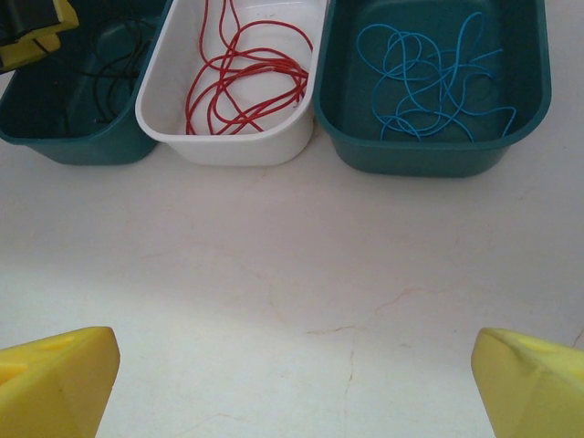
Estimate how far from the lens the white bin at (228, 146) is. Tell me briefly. Looks like 11.7 inches.
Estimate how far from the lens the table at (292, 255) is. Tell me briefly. Looks like 11.9 inches.
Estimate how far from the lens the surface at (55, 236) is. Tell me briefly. Looks like 14.4 inches.
